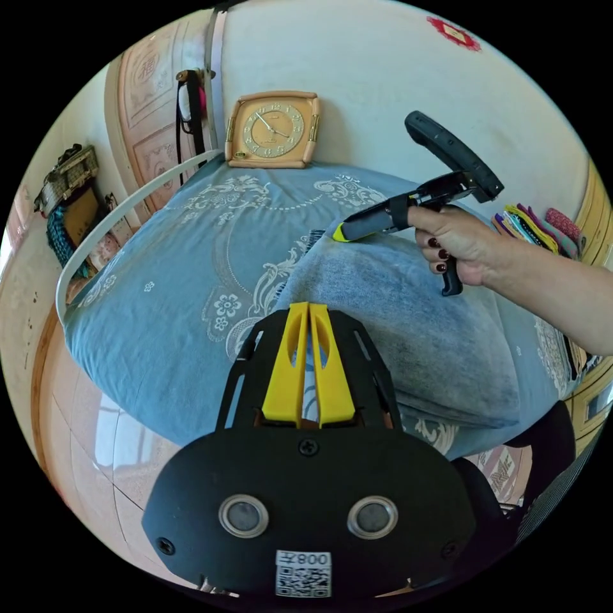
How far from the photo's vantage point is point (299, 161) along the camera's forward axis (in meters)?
0.70

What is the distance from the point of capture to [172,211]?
494mm

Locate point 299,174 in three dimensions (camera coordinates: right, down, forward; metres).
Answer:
(-0.047, -0.630, 0.673)

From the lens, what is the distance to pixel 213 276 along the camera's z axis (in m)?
0.34

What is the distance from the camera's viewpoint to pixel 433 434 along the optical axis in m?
0.20

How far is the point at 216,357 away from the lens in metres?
0.26

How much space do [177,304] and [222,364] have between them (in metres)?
0.17

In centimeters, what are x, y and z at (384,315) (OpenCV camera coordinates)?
(10.9, 0.3, 24.5)

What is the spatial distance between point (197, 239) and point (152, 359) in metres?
0.33

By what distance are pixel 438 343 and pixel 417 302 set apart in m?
0.07

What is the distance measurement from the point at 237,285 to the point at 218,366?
16.2 centimetres

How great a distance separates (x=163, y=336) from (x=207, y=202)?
524 millimetres

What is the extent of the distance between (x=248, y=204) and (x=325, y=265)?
1.436ft

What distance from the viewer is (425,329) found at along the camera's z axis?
0.24 metres

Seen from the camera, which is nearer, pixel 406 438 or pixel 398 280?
pixel 406 438

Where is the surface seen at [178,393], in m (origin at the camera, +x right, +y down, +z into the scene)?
(-0.202, 0.125, 0.215)

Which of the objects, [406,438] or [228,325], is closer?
[406,438]

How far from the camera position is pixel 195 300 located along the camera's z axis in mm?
307

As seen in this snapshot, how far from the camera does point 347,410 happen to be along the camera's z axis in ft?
0.21

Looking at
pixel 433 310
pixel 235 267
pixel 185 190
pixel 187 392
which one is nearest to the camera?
pixel 187 392

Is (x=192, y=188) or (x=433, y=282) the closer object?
(x=433, y=282)

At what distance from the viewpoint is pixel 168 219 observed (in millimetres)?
466

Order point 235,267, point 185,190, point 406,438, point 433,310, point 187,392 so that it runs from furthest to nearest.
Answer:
point 185,190, point 235,267, point 433,310, point 187,392, point 406,438
